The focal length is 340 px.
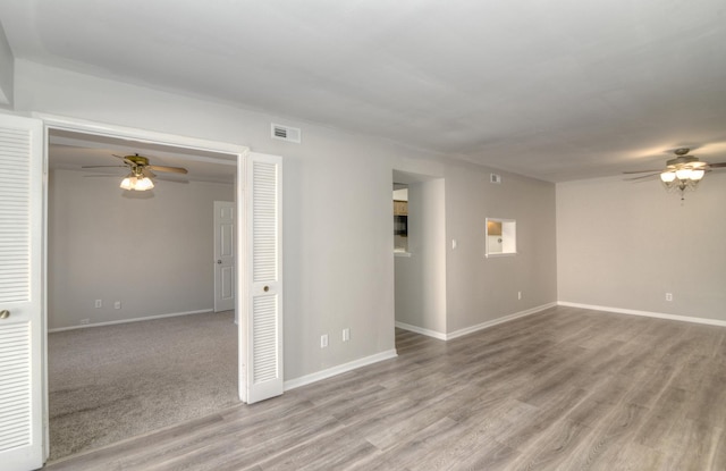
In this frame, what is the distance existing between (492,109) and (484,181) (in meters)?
2.57

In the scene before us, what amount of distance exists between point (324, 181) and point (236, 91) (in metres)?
1.25

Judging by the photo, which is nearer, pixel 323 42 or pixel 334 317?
pixel 323 42

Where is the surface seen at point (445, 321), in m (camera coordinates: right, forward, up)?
(1.19, 4.95, -1.25)

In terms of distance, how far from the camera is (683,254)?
233 inches

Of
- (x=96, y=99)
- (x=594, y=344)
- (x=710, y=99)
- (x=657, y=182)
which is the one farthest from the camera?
(x=657, y=182)

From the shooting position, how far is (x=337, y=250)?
12.4ft

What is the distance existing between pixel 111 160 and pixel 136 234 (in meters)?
1.66

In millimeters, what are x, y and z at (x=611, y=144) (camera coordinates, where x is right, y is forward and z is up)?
(3188, 4367, 1162)

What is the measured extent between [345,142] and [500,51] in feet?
6.51

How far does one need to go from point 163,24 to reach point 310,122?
5.65 feet

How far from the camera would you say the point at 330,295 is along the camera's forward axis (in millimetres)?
3715

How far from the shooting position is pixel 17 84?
2.22 m

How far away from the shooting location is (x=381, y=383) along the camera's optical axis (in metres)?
3.49

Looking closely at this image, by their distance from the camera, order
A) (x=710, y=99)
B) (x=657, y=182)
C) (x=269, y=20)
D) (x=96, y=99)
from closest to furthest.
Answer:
(x=269, y=20) < (x=96, y=99) < (x=710, y=99) < (x=657, y=182)

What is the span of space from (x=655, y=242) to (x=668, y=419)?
182 inches

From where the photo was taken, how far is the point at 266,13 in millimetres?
1793

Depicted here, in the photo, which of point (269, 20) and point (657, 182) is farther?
point (657, 182)

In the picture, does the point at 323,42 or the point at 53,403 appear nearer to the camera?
the point at 323,42

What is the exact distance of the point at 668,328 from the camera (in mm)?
5438

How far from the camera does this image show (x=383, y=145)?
4203mm

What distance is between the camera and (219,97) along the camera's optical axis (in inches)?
113

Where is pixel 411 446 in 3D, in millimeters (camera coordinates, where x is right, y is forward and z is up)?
(342, 2422, -1498)
